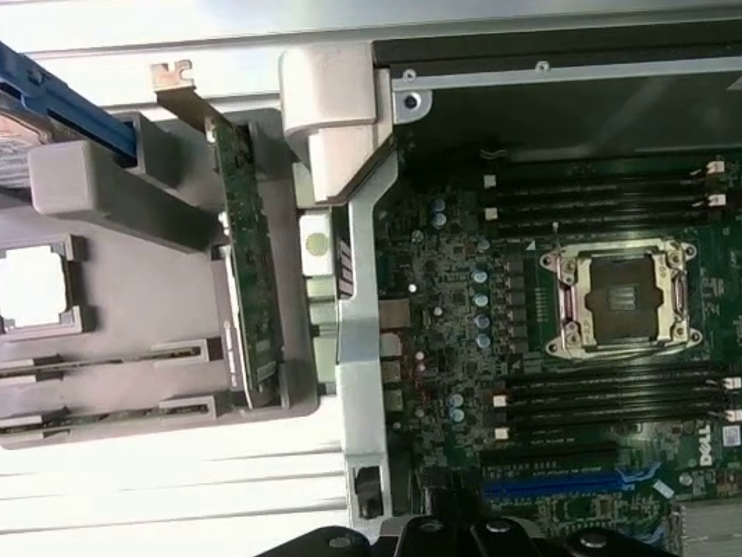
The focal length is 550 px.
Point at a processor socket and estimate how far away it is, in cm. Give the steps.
Location: (623, 289)
Endpoints: (558, 303), (686, 294)
Span in pixels = √((686 - 558)² + (303 - 294)²) = 128 px
Actual span ≈ 8.4 cm
Distance = focal length · actual span / span in pixels = 550 · 8.4 / 128 = 36.1 cm
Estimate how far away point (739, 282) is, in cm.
35.6
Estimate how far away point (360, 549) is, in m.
0.10
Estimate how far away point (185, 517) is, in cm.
37.1
